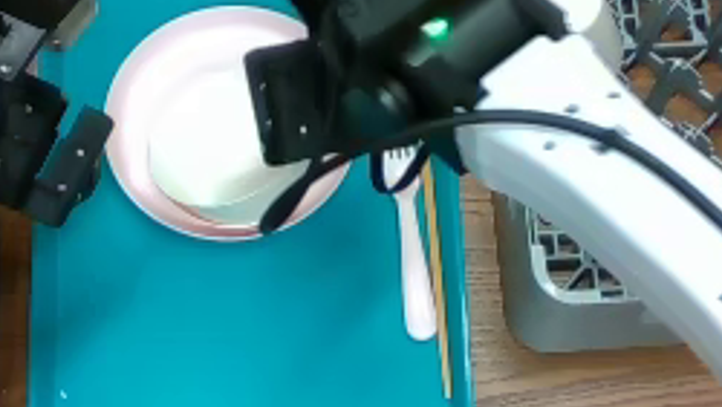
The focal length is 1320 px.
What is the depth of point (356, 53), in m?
0.65
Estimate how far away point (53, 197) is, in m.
0.69
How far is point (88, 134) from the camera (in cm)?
70.0
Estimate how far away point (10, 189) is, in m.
0.67
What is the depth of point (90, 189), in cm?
75.4
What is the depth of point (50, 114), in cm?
67.7
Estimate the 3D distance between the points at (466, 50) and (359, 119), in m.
0.14
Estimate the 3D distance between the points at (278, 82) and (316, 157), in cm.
4.6
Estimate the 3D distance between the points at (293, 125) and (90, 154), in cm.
11.1
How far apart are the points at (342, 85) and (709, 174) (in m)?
0.23
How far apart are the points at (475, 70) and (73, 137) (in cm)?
25.3
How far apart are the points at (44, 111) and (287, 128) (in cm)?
13.1
